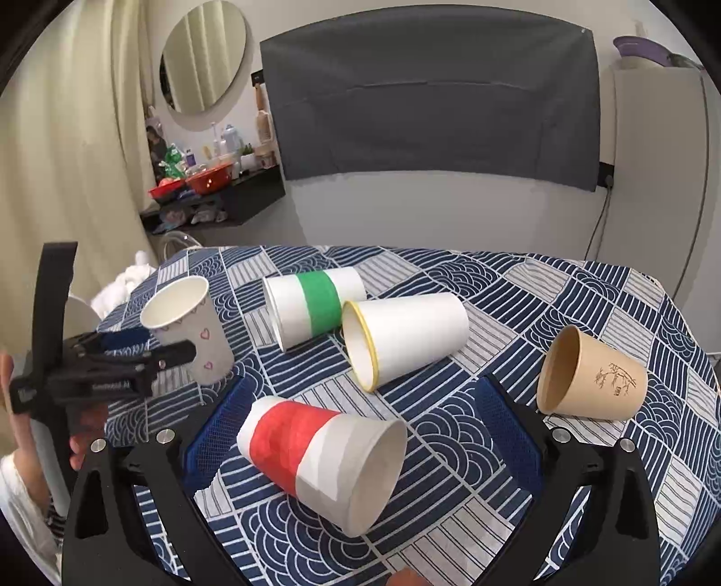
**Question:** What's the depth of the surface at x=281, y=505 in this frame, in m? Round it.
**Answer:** 0.15 m.

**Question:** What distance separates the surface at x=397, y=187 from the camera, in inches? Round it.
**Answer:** 35 in.

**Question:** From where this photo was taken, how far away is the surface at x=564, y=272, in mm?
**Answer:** 297 mm.

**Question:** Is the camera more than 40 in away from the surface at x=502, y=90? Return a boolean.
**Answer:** False

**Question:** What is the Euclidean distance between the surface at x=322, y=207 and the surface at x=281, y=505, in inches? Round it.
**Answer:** 40 in.

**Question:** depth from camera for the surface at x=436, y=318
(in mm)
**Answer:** 204 mm.

